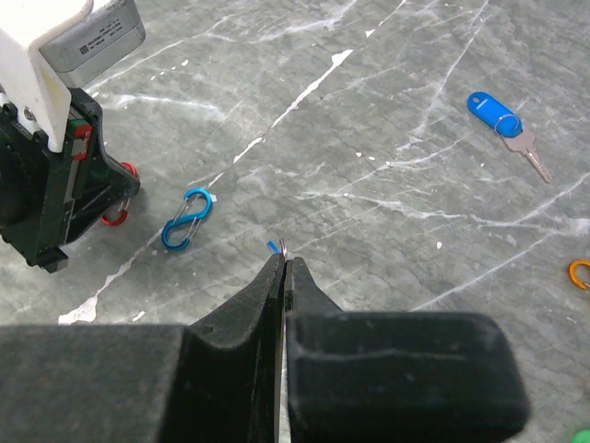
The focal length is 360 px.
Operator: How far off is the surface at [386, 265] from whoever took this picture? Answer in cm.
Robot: 26.9 centimeters.
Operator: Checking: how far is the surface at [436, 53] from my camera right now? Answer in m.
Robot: 0.312 meters.
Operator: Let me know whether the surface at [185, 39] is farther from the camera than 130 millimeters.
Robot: Yes.
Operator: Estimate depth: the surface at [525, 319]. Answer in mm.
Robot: 256 millimeters.
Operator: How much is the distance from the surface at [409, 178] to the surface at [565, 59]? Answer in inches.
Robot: 6.9 inches.
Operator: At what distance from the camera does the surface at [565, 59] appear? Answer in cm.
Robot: 30.6 centimeters.
